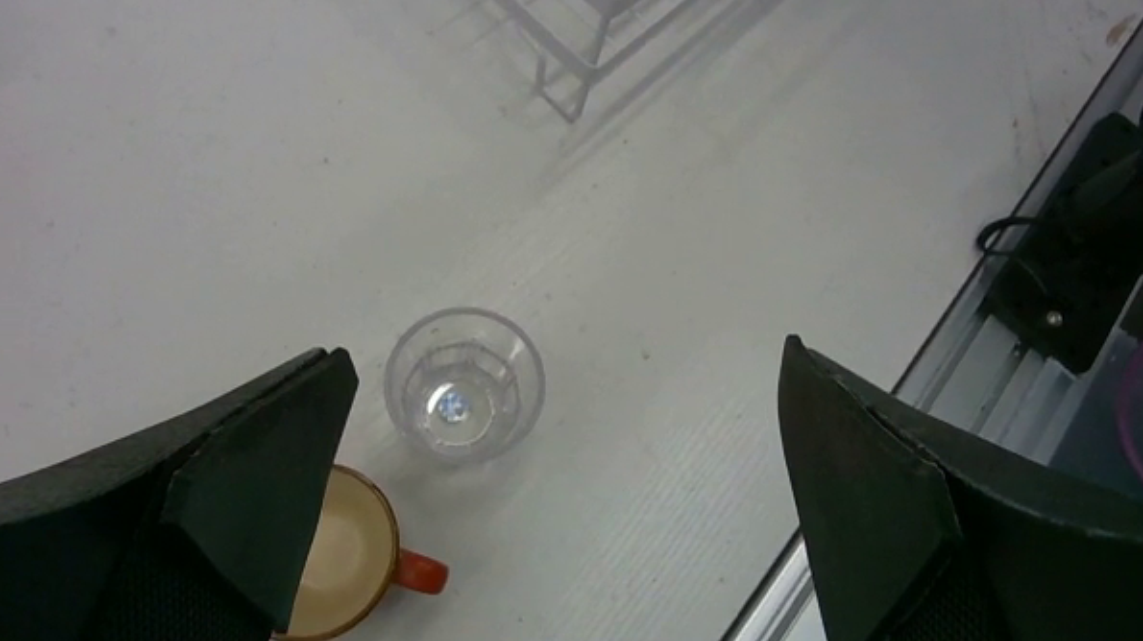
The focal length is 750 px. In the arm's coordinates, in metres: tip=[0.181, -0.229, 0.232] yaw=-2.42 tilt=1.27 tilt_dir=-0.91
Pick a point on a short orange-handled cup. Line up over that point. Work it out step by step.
Short orange-handled cup: pixel (344, 553)
Going straight down, the gripper lands at: (482, 520)
Gap right in the picture: about -0.054 m
Gap up in the picture: about -0.019 m
Picture right, in the arm's axes = (cos(yaw), sin(yaw)) = (cos(-2.42), sin(-2.42)) = (-0.751, -0.661)
Picture up, in the arm's axes = (-sin(yaw), cos(yaw)) = (0.661, -0.751)
Move = gap right * picture right + gap up * picture up = -0.054 * (-0.751, -0.661) + (-0.019) * (0.661, -0.751) = (0.028, 0.050) m
New position = tip + move = (0.181, -0.229) + (0.028, 0.050) = (0.209, -0.179) m
Length of the move = sqrt(0.028^2 + 0.050^2) = 0.057 m
Lined up to begin with (within 0.02 m)? 0.057 >= 0.02, so no
